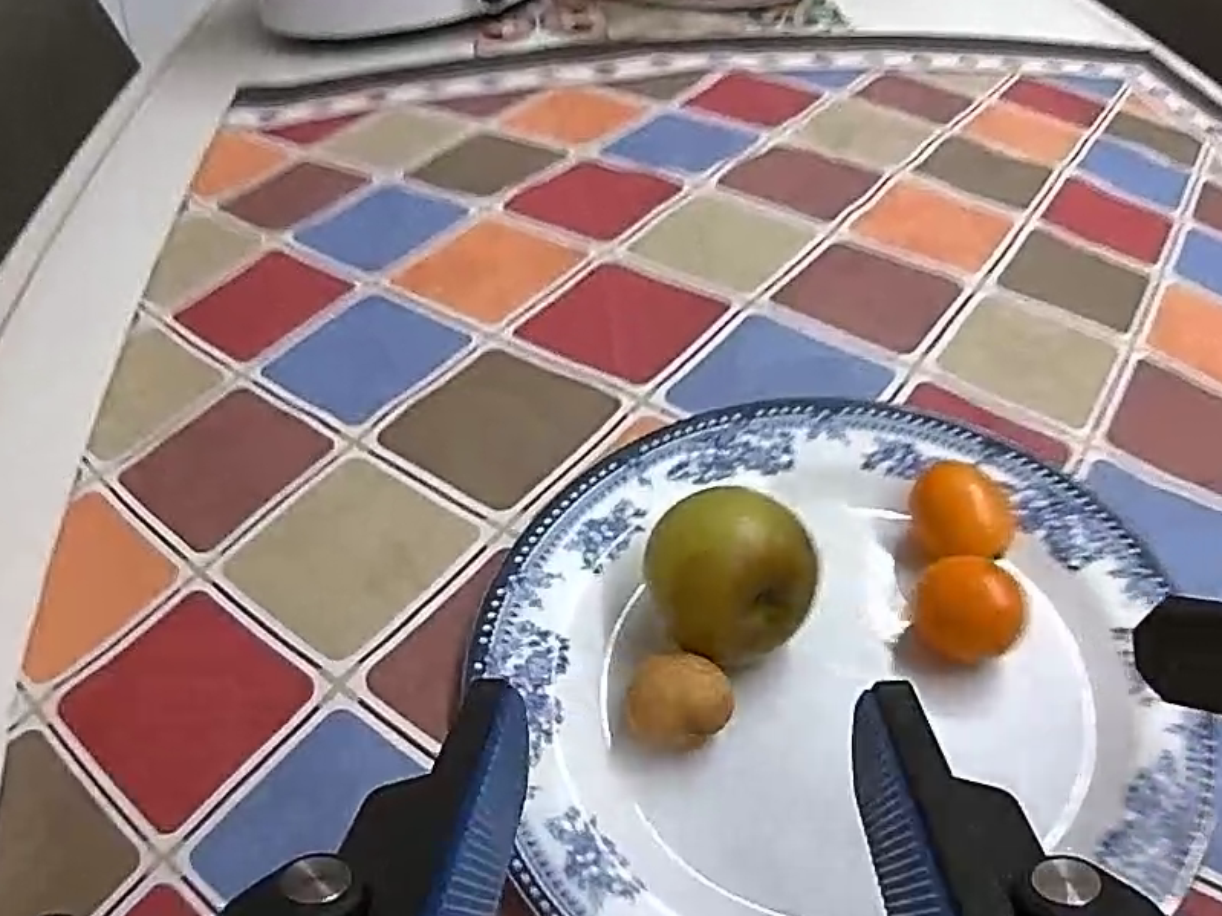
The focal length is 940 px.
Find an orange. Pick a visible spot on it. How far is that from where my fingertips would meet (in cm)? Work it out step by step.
Where the fingertips would meet: pixel (688, 712), depth ~ 13.1 cm
Orange: pixel (968, 604), depth ~ 25.4 cm
Ahead = object depth - fingertip depth = 25.4 - 13.1 = 12.3 cm
Right of the fingertips ~ 7.8 cm
Down from the fingertips ~ 0.4 cm
Distance = sqrt(ahead**2 + right**2 + down**2) = sqrt(12.3**2 + 7.8**2 + 0.4**2) = 14.6 cm
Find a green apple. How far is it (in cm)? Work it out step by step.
Pixel: (730, 563)
Edge pixels: (694, 495), (773, 648)
Apparent span = sqrt((773 - 694)**2 + (648 - 495)**2) = 172 px
True span ~ 4.7 cm
Depth = focal length * true span / apparent span = 940 * 4.7 / 172 = 25.7 cm
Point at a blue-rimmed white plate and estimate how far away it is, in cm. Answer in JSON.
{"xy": [713, 881], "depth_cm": 22.0}
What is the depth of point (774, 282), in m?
0.409
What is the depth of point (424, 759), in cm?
24.7
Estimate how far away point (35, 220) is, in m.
0.470
